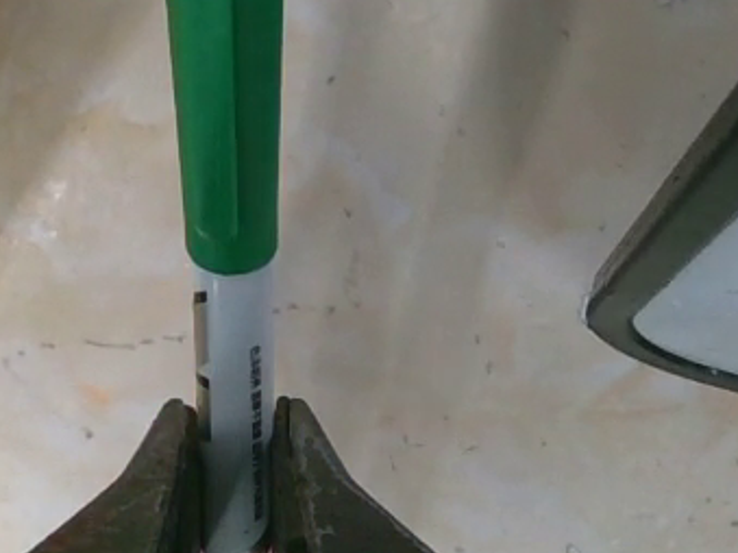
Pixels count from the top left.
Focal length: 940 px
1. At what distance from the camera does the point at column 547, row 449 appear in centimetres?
The depth is 16.9 cm.
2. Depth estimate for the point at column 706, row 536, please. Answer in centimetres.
Close to 17.0 cm.
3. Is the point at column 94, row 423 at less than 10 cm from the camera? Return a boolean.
false
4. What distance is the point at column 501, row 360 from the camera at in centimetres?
Around 16.5 cm.
